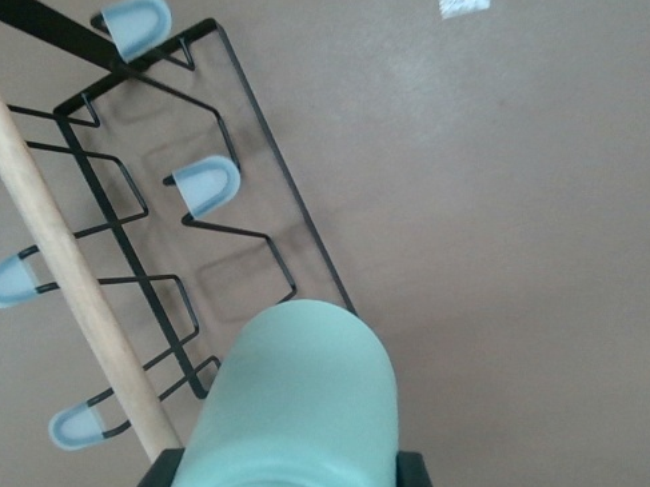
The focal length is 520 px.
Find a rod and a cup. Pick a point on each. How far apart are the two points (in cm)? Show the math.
Rod: at (31, 204), depth ≈ 17.2 cm
Cup: at (286, 459), depth ≈ 11.6 cm
Difference in the image plane ≈ 11.2 cm
Depth difference = 17.2 − 11.6 = 5.6 cm
Distance = √(difference in the image plane² + depth difference²) = √(11.2² + 5.6²) = 12.5 cm
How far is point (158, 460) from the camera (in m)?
0.145
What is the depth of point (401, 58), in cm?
32.6
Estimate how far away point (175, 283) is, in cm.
37.2
